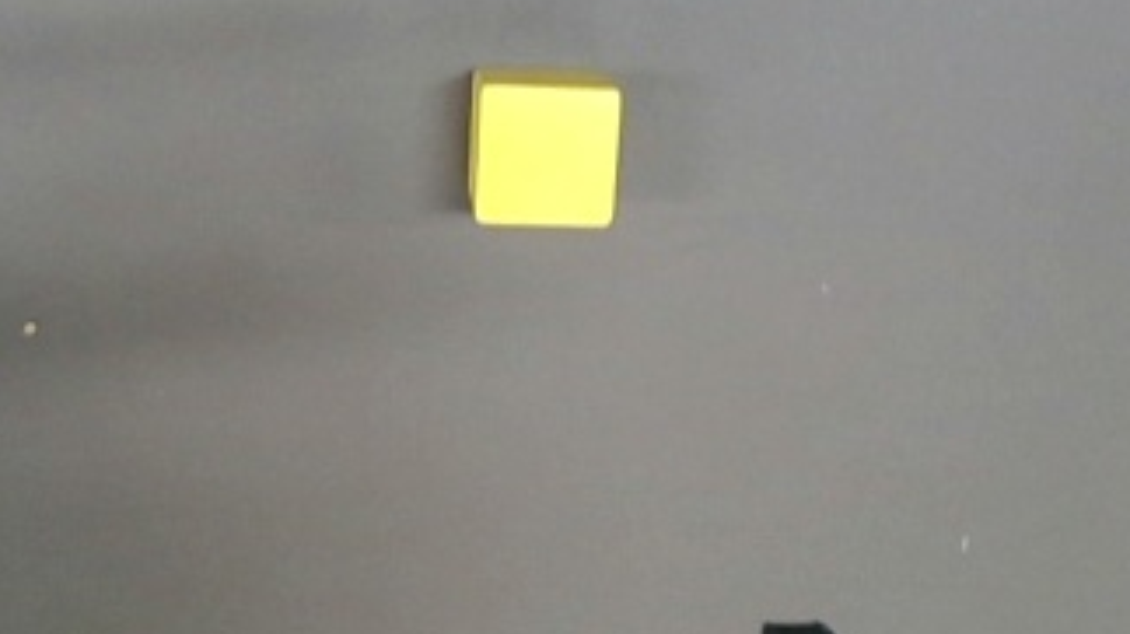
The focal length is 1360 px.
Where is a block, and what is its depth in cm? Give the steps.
Position in the image: (547, 148)
Edge pixels: (545, 71), (545, 229)
Size in the image = 229 - 71 = 158 px
Physical size ~ 5.6 cm
Distance = focal length * physical size / size in the image = 1360 * 5.6 / 158 = 48.2 cm
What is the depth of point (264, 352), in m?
0.535
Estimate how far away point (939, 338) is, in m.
0.540
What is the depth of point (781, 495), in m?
0.553
